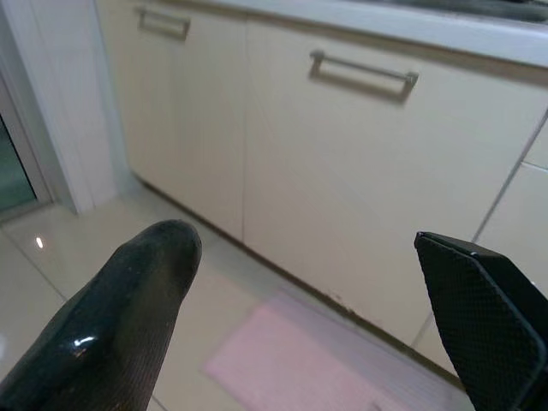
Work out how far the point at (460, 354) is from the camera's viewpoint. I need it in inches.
3.1
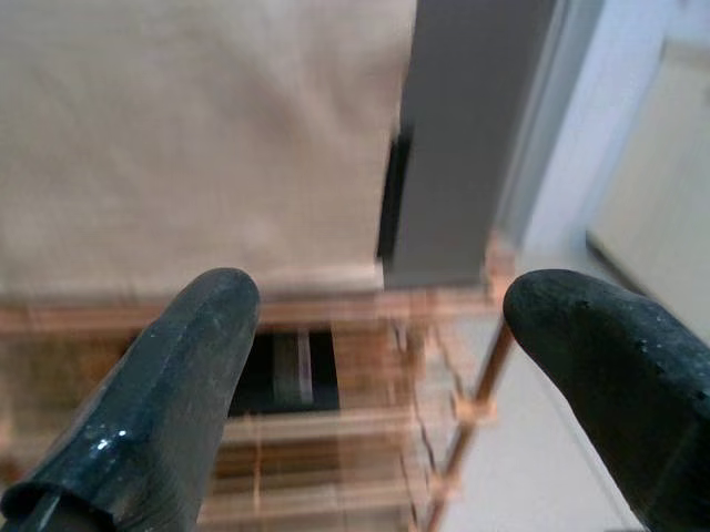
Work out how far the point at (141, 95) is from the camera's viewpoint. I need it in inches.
11.1
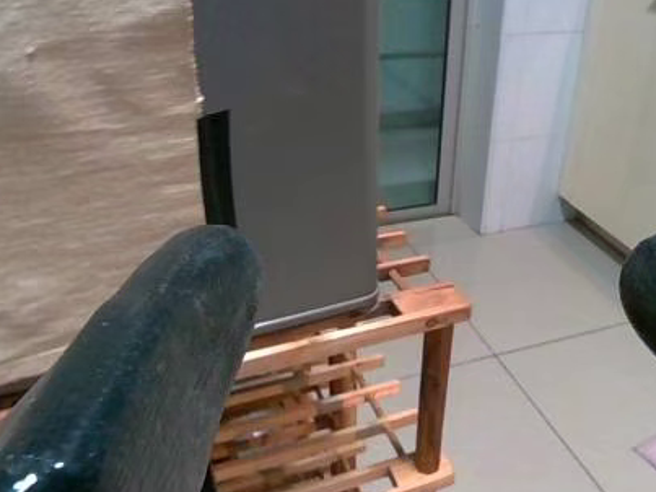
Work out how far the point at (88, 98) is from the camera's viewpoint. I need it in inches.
12.5
